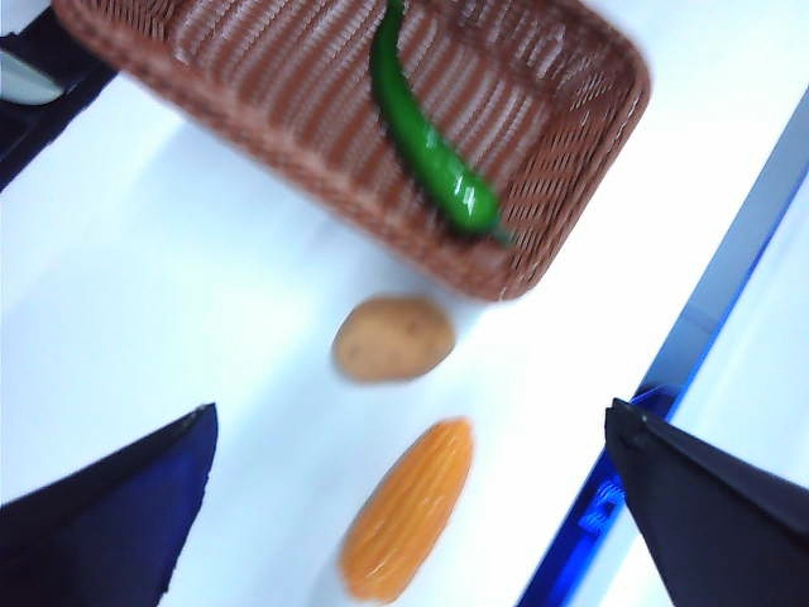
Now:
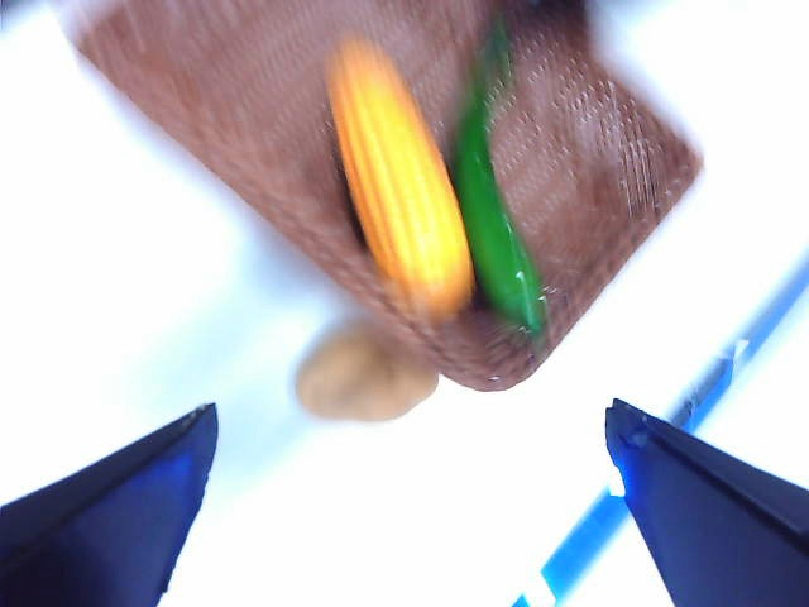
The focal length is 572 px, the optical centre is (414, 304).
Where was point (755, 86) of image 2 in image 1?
[697, 32]
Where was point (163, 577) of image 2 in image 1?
on the gripper
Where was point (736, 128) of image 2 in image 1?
[686, 69]
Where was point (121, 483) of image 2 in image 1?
on the gripper
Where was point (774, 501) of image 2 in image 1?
on the gripper
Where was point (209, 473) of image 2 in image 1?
on the gripper
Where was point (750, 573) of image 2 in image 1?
on the gripper
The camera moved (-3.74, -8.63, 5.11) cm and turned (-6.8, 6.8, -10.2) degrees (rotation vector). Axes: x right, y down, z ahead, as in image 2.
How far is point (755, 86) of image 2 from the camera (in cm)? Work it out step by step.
In image 1: (697, 32)
Lens distortion: small
With the camera's turn undone = (697, 32) rotated by (6.8, -6.8, 10.2) degrees = (680, 12)
Shift in x = 680 − 755 = -75 px
Pixels from centre = 680 − 414 = 266 px
Depth = (focal length × move right − pixels from centre × move ahead) ÷ shift = (572 × (-3.74) − 266 × 5.11) ÷ (-75) = (-2139.28 − 1359.26) ÷ (-75) = -3498.54 ÷ (-75) = 46.6 cm
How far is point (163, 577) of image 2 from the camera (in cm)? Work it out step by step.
In image 1: it moves with the camera, so can't triangulate
Depth ≈ 9.0 cm
